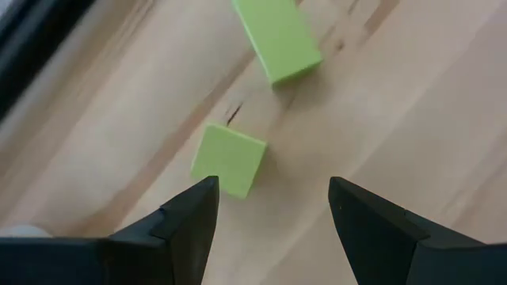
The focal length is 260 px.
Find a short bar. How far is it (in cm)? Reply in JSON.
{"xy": [276, 36], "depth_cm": 13.5}
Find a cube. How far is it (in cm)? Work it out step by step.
Pixel: (228, 161)
Opposite edges: (198, 148), (256, 172)
Size in the image = √((256 - 198)² + (172 - 148)²) = 63 px
Physical size ≈ 3.0 cm
Depth = focal length · physical size / size in the image = 260 · 3.0 / 63 = 12.4 cm
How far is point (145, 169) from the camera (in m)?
0.152
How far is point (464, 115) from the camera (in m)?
0.143
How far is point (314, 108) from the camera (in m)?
0.147
